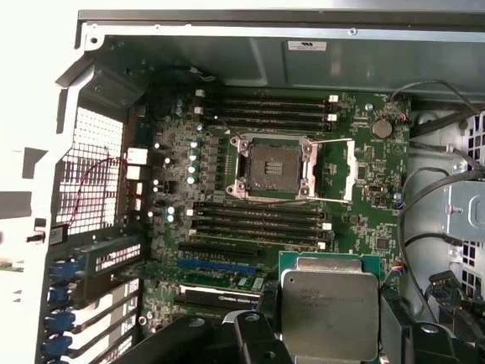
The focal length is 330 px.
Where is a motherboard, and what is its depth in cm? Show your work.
Pixel: (264, 171)
Opposite edges: (146, 210), (401, 205)
Span in the image = sqrt((401 - 146)^2 + (210 - 205)^2) = 255 px
Actual span ≈ 27.8 cm
Distance from the camera = focal length * actual span / span in the image = 330 * 27.8 / 255 = 36.0 cm
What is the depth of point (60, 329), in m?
0.27
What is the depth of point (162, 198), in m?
0.38
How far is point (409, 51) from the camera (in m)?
0.26
